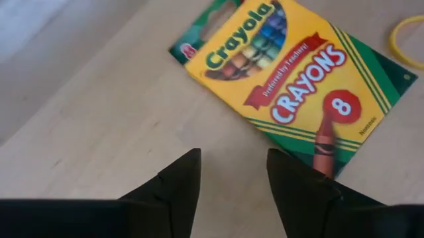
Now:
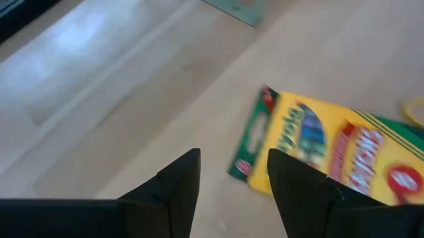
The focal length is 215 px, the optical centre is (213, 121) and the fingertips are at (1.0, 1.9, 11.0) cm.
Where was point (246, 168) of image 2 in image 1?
[190, 52]
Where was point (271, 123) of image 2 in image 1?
[235, 13]
